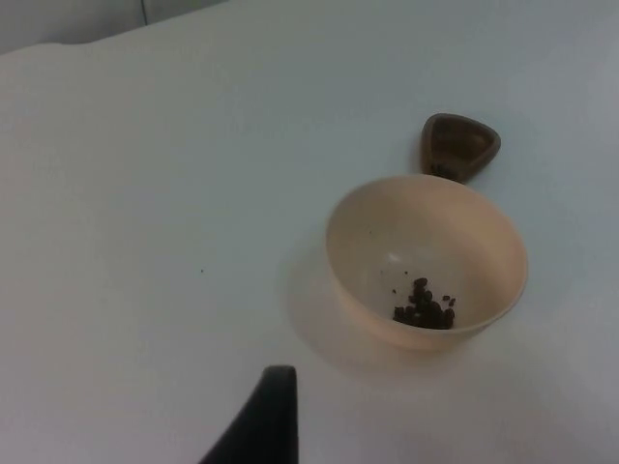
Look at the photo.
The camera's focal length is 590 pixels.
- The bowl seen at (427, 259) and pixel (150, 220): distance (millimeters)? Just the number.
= 241
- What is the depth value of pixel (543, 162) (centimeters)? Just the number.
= 59.0
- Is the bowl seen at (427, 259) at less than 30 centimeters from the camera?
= No
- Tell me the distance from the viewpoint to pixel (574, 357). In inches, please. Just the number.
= 17.6
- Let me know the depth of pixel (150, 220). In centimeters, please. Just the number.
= 51.6
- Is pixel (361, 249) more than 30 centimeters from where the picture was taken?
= Yes
